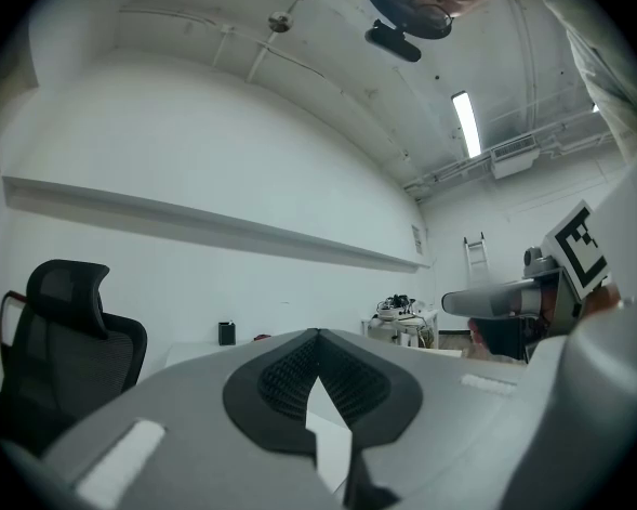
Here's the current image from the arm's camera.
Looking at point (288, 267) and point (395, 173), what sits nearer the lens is point (288, 267).
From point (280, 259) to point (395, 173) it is 5.76 m.
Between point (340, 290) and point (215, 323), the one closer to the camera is point (215, 323).
